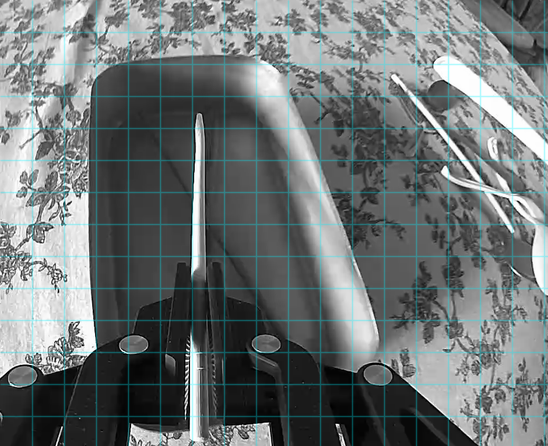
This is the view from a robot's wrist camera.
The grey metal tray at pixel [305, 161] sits 206 millimeters from the camera.
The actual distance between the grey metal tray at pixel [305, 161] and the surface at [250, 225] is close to 54 millimeters.
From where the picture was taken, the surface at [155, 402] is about 68 millimeters away.
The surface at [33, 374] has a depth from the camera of 62 millimeters.
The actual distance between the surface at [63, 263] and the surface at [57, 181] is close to 61 millimeters.
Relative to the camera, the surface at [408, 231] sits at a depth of 259 millimeters.
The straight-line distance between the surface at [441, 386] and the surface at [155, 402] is 212 millimeters.
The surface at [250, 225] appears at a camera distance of 227 millimeters.
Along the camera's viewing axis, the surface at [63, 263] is 185 millimeters out.
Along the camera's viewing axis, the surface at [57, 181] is 206 millimeters out.
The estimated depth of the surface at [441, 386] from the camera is 209 millimeters.
